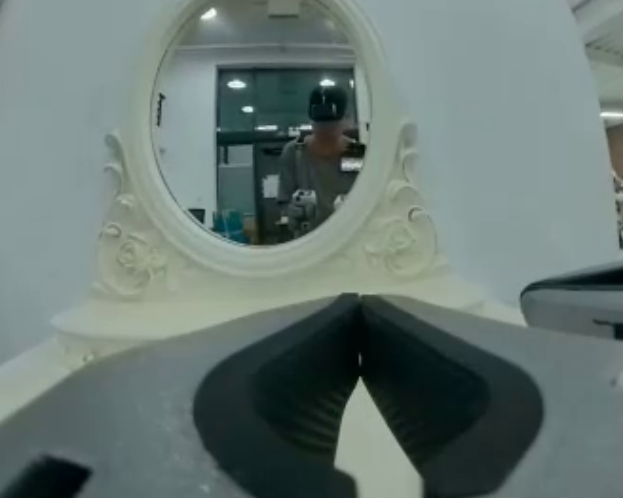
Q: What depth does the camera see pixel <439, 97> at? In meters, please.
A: 0.52 meters
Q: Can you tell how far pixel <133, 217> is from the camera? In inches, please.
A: 20 inches
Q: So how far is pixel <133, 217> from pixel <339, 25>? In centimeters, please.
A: 57 centimeters
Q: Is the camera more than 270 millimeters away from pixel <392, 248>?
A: Yes
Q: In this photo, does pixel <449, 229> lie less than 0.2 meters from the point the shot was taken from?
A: No
